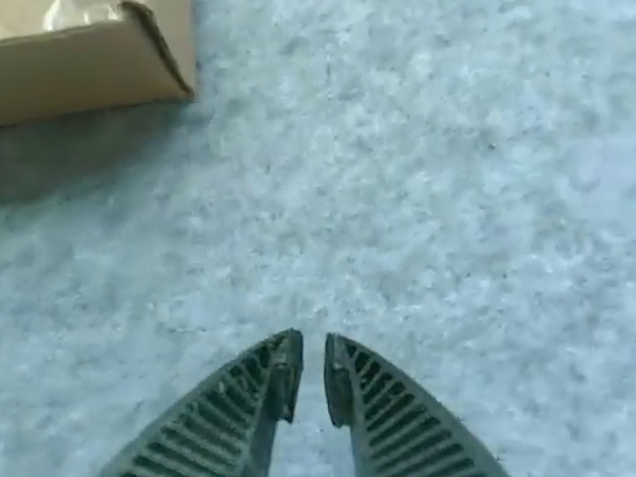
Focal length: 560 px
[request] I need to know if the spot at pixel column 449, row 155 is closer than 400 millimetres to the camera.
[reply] Yes.
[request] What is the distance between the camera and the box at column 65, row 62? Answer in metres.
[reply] 0.146 metres.
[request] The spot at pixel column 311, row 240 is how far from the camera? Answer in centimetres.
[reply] 15.2 centimetres.
